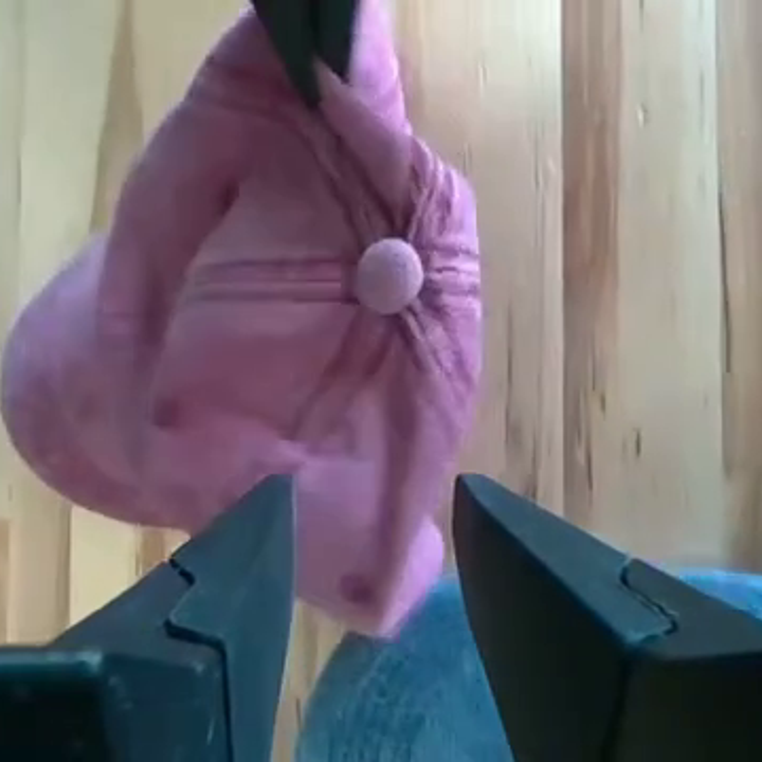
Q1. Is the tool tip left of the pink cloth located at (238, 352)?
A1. No.

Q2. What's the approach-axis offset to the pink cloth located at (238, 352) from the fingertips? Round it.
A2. Approx. 3in.

